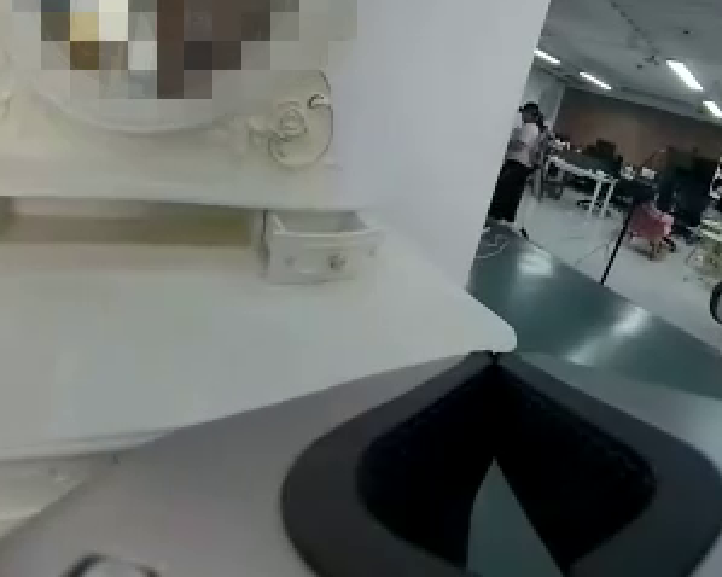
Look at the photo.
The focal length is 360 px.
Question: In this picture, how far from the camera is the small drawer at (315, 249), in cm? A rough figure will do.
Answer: It's about 52 cm away.

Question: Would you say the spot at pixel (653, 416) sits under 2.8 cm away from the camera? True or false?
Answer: false

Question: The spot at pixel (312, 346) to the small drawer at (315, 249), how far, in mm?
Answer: I get 144 mm.

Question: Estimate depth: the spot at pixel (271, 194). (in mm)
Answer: Roughly 563 mm from the viewpoint.

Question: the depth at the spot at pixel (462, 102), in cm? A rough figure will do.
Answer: 76 cm.

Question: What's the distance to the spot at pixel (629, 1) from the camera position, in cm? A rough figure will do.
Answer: About 200 cm.

